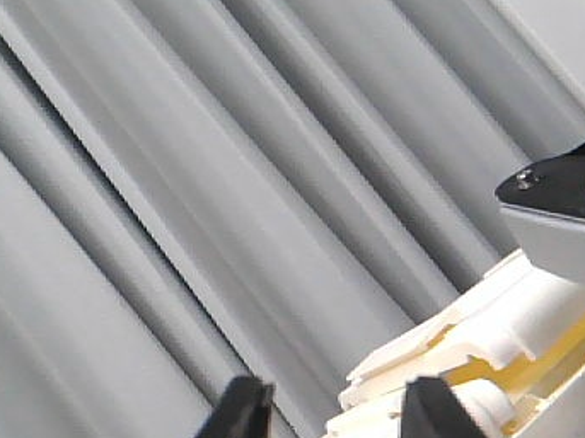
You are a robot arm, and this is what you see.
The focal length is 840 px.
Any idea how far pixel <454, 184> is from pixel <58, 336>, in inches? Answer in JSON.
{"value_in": 18.8}

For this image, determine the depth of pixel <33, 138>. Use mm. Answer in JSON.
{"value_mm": 883}

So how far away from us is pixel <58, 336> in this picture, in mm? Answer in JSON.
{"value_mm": 831}

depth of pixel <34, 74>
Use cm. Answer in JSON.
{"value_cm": 91.2}

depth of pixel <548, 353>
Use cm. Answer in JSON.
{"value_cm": 34.8}

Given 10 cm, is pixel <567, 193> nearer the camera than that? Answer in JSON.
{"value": false}

